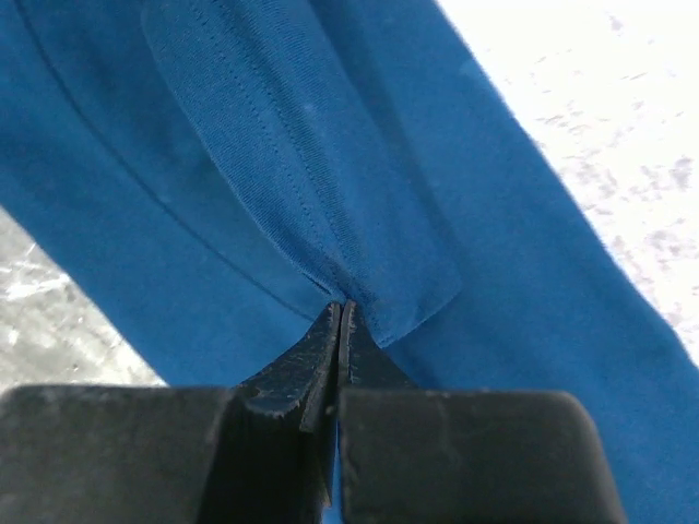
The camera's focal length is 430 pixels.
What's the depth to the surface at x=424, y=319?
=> 17.2 cm or so.
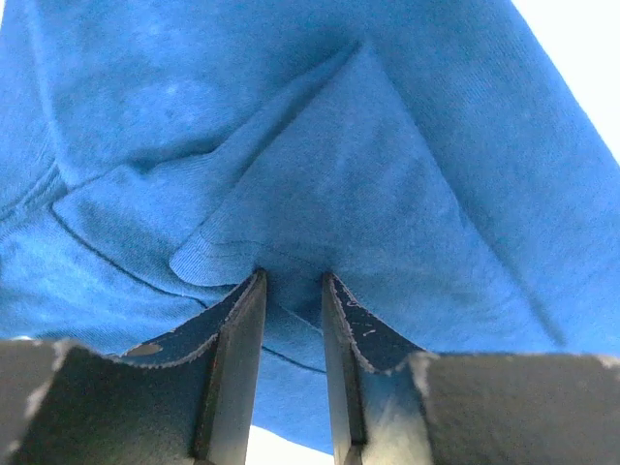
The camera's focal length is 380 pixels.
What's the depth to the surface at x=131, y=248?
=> 13.8 cm or so.
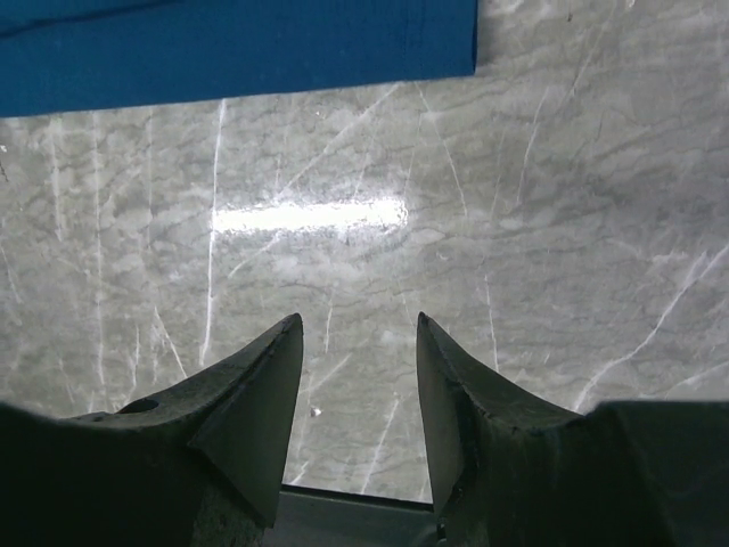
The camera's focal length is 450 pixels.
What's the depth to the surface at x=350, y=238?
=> 22.9 cm or so.
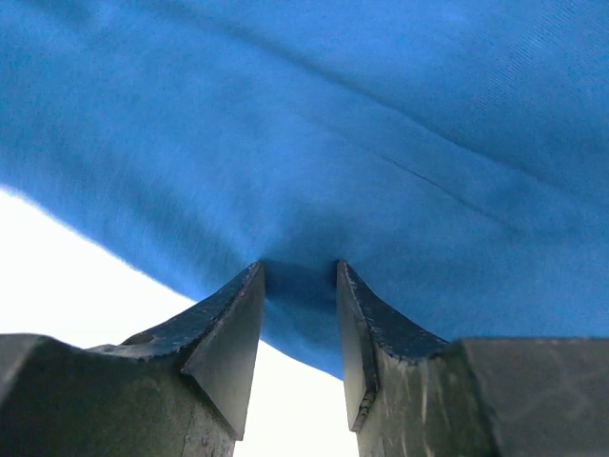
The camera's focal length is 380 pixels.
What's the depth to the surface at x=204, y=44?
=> 13.3 cm or so.
